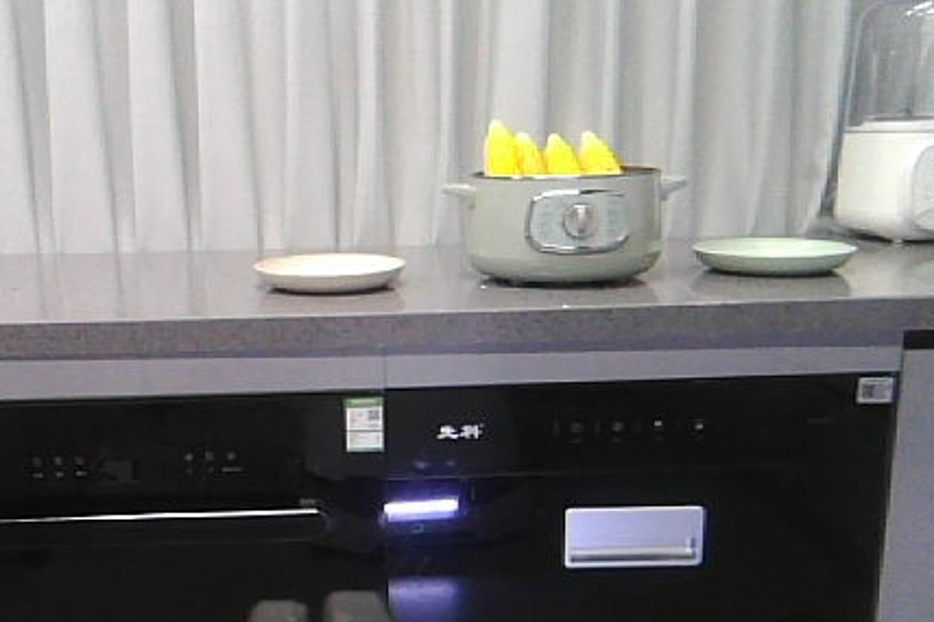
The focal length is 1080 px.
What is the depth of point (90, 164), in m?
1.77
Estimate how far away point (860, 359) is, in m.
1.22
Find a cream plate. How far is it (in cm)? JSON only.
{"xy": [289, 280], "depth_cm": 132.1}
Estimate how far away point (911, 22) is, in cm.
163.4
